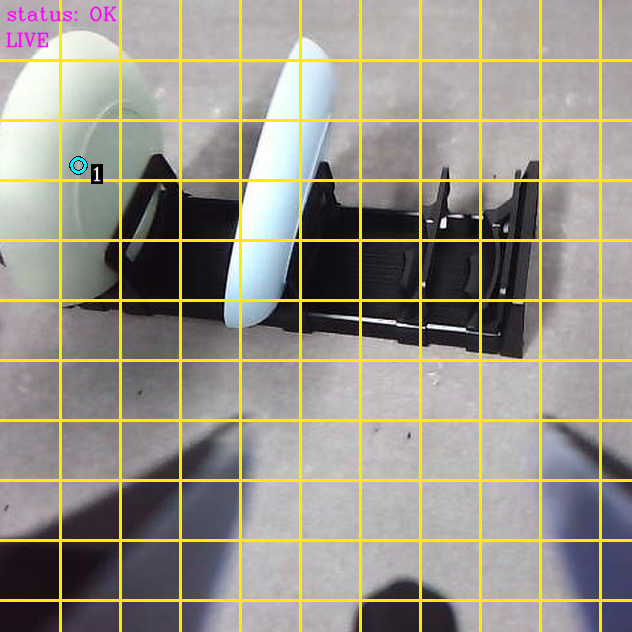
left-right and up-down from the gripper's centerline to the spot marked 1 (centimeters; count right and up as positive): (-20.3, 2.3)
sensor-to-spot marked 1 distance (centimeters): 38.2
